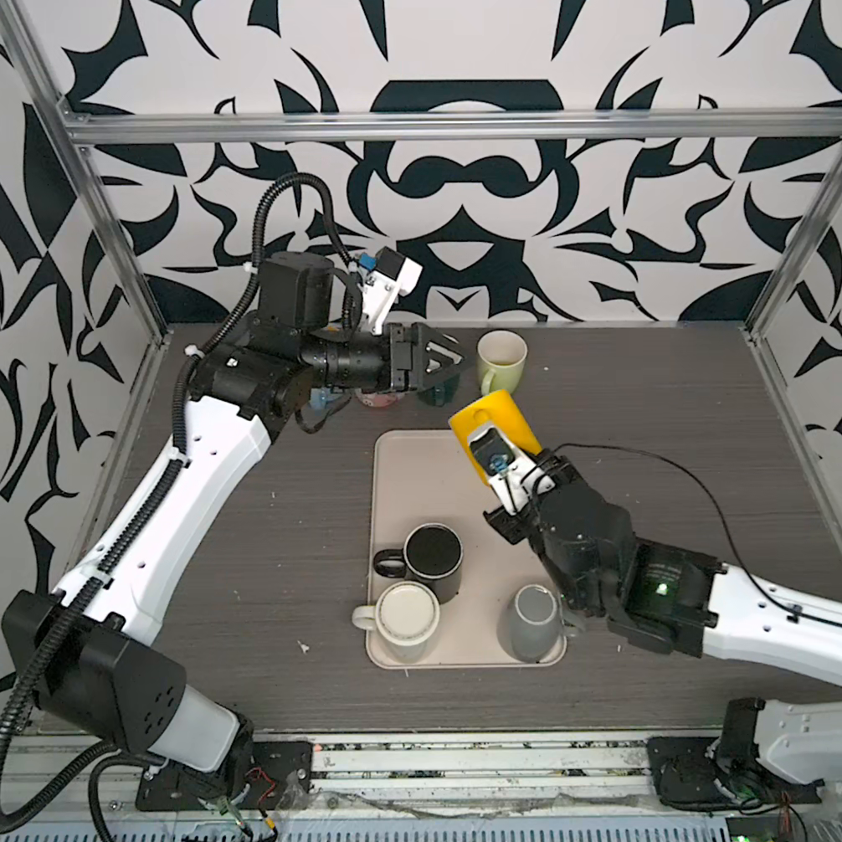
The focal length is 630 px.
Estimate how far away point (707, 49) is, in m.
0.888
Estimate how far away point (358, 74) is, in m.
0.910
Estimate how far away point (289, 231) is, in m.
1.128
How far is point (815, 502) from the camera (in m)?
1.029
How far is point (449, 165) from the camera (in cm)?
101.8
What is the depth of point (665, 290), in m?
1.221
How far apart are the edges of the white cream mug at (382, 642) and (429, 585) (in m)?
0.090
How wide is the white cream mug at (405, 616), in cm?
8.4
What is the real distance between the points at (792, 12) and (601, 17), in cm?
25.6
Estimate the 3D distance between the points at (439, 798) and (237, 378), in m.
0.562
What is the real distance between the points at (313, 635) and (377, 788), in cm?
20.5
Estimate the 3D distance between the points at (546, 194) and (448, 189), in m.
0.164
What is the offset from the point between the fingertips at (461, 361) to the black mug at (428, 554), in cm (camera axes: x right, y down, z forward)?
-3.7, 24.8, 15.9
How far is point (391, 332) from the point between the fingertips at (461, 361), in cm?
11.1
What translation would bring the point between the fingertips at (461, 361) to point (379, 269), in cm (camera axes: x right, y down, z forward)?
-8.5, -9.0, -4.6
